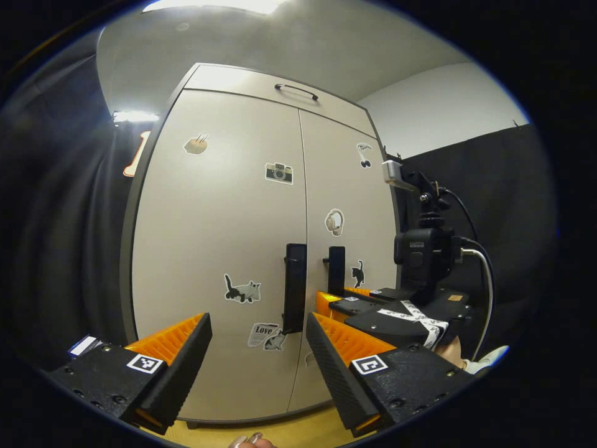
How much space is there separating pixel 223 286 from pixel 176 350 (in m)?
0.16

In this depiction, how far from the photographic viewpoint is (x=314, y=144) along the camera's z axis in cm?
36.4

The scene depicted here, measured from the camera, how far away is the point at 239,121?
296 millimetres

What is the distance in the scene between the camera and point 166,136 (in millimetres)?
227

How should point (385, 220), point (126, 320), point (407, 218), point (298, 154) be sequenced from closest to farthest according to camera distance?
point (126, 320) → point (298, 154) → point (385, 220) → point (407, 218)

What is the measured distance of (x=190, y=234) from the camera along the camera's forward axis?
0.743 feet

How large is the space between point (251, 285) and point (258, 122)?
312mm

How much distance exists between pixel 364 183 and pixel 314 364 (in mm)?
420

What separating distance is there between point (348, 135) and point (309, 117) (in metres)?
0.11

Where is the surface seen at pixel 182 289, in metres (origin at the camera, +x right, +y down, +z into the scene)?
(-0.143, 0.096, 0.207)

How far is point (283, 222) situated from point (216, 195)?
0.11 metres

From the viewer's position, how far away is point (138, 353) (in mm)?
54

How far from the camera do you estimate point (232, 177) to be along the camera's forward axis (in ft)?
0.89

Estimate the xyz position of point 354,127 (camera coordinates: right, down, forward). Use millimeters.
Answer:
(158, -281, 449)

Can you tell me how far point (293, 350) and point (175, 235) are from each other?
10.78 inches

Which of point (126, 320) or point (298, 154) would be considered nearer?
point (126, 320)

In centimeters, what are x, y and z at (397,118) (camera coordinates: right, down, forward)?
(88.1, -97.9, 130.4)

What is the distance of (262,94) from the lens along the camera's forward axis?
338 mm

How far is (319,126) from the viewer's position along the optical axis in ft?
1.27

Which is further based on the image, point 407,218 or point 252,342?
point 407,218

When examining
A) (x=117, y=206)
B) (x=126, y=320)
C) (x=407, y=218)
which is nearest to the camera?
(x=126, y=320)

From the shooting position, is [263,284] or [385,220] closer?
[263,284]

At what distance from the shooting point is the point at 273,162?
310mm
